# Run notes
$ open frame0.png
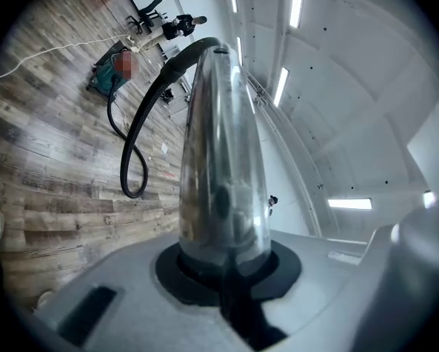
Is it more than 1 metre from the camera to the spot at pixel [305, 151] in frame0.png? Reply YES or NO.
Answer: YES
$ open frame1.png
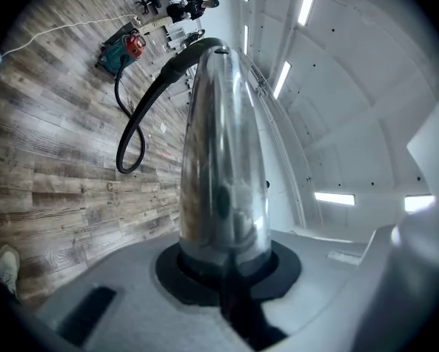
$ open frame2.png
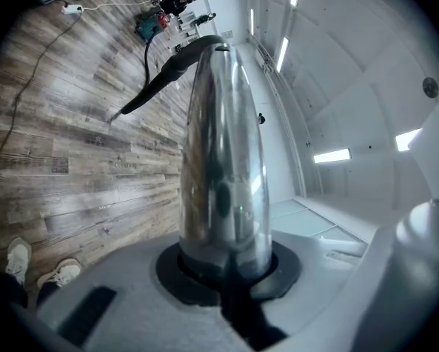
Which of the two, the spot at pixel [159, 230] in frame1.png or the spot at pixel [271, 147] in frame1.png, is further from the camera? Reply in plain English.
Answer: Measured from the camera, the farther of the spot at pixel [159, 230] in frame1.png and the spot at pixel [271, 147] in frame1.png is the spot at pixel [271, 147] in frame1.png.
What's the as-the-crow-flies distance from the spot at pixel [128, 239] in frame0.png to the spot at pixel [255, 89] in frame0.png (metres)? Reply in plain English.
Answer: The spot at pixel [255, 89] in frame0.png lies at a distance from the spot at pixel [128, 239] in frame0.png of about 5.15 metres.
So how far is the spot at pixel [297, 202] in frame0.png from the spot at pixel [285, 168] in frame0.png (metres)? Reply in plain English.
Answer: Going straight from the spot at pixel [297, 202] in frame0.png to the spot at pixel [285, 168] in frame0.png covers 1.22 metres.
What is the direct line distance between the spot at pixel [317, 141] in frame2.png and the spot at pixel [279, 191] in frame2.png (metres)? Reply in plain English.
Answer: The distance from the spot at pixel [317, 141] in frame2.png to the spot at pixel [279, 191] in frame2.png is 2.24 metres.
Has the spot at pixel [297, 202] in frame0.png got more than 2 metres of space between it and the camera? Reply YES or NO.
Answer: YES
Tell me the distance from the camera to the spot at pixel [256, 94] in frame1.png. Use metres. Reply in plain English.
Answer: The spot at pixel [256, 94] in frame1.png is at a depth of 3.91 metres.
